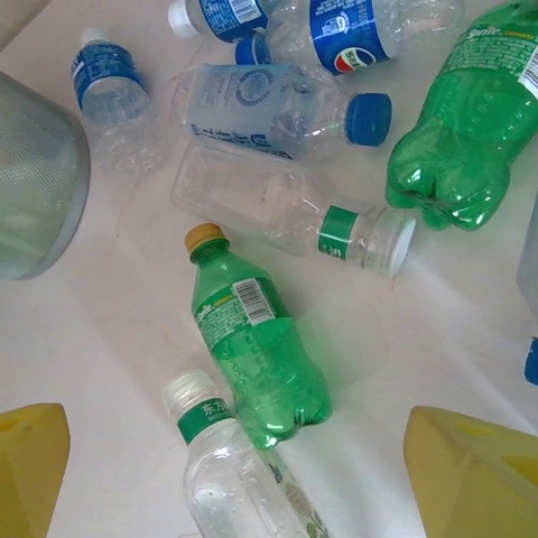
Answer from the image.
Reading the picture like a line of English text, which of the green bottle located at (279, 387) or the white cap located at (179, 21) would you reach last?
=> the green bottle
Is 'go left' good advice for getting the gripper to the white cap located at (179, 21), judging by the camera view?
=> yes
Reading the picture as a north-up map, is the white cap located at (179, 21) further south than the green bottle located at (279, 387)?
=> no
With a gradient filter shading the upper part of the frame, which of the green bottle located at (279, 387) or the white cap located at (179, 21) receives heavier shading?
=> the white cap
